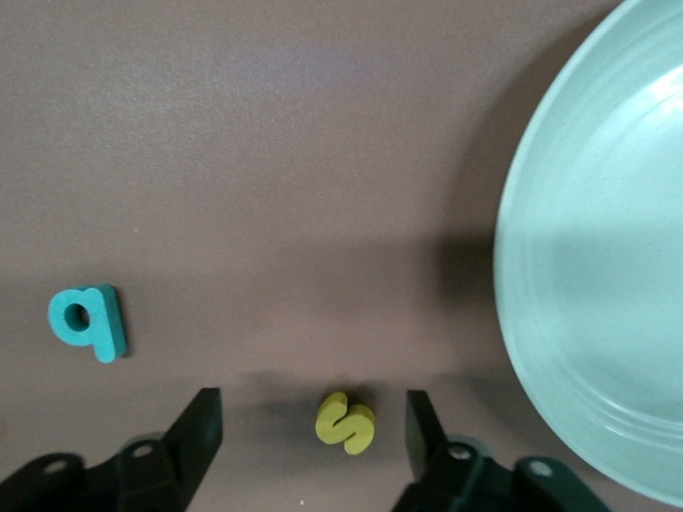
the spot at pixel (274,405) vs the spot at pixel (492,492) depth delta (centimetres):
7.5
viewer distance to the spot at pixel (569,114) (centimetres):
14.5
depth reading for the spot at pixel (449,110) (centimetres):
15.4
